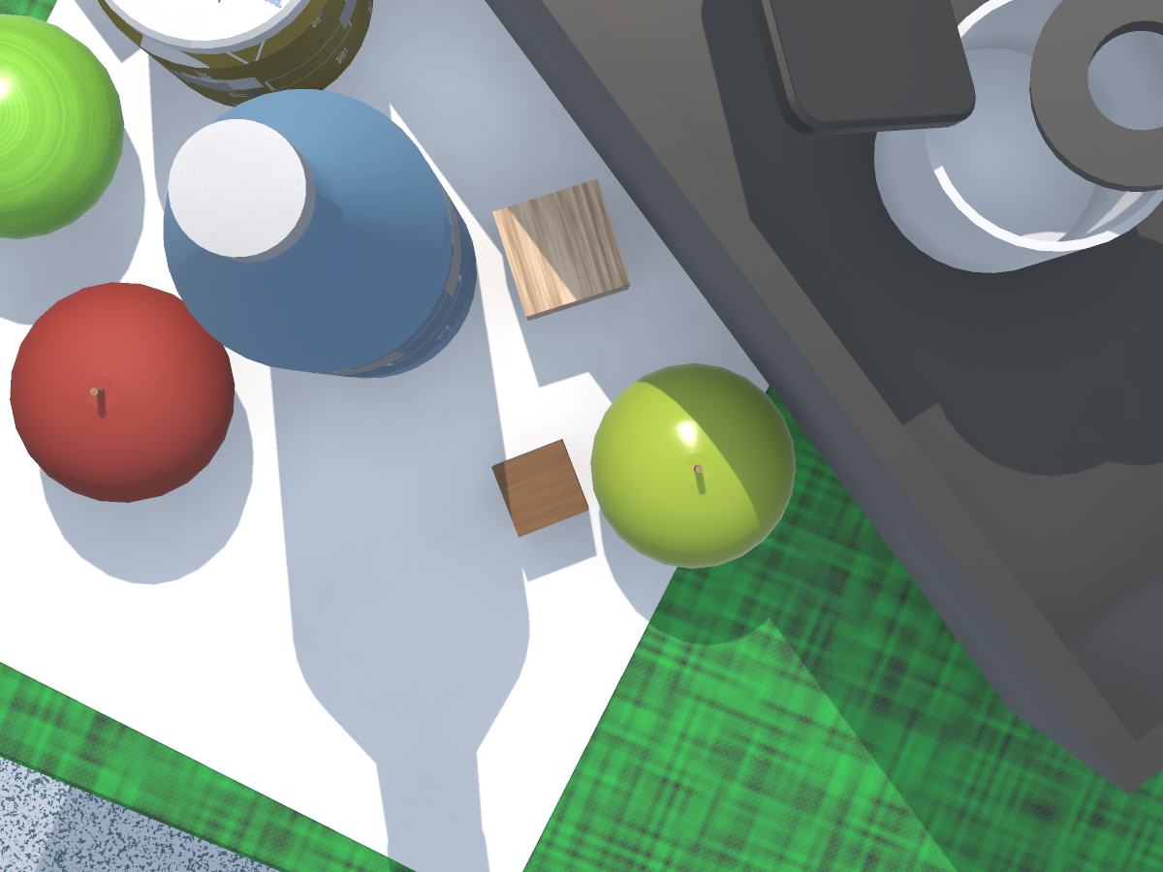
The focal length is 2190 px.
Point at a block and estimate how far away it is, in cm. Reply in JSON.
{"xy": [540, 487], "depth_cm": 75.3}
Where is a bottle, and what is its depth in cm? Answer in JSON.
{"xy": [317, 237], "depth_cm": 51.6}
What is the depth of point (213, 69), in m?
0.677
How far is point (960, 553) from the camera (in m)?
0.609
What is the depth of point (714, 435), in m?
0.716
